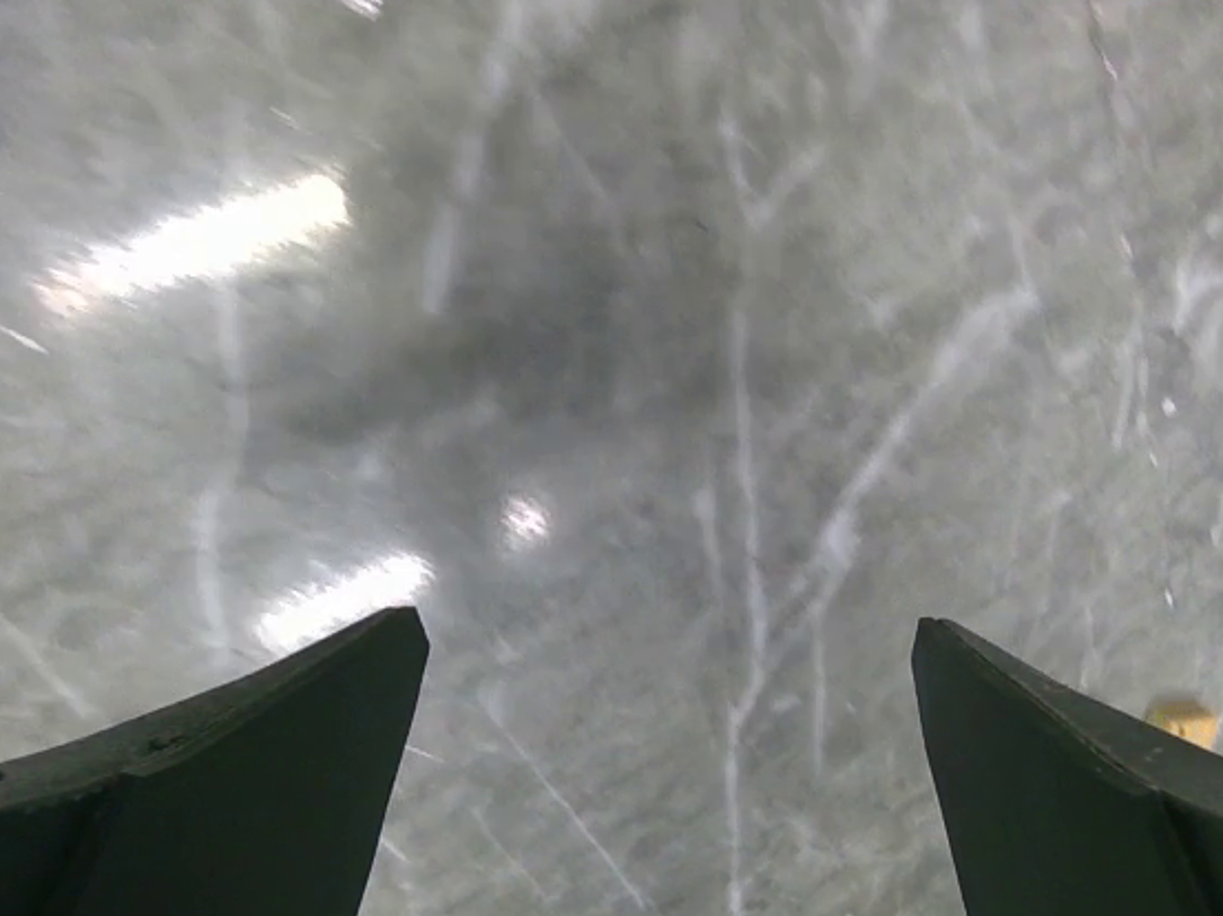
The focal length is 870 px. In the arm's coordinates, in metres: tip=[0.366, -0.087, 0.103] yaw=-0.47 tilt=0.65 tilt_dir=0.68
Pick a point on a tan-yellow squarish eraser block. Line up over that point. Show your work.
Tan-yellow squarish eraser block: pixel (1186, 713)
Going straight down, the gripper lands at: (580, 500)
Gap right in the picture ≈ 0.222 m
Gap up in the picture ≈ -0.096 m
Picture right, in the arm's axes = (cos(yaw), sin(yaw)) = (cos(-0.47), sin(-0.47)) = (0.892, -0.453)
Picture up, in the arm's axes = (-sin(yaw), cos(yaw)) = (0.453, 0.892)
Move = gap right × picture right + gap up × picture up = 0.222 × (0.892, -0.453) + (-0.096) × (0.453, 0.892) = (0.155, -0.186) m
Goal = tip + move = (0.366, -0.087) + (0.155, -0.186) = (0.521, -0.273) m
Length of the move = √(0.155² + (-0.186)²) = 0.242 m
Lined up already (within 0.02 m)? 0.242 ≥ 0.02, so no
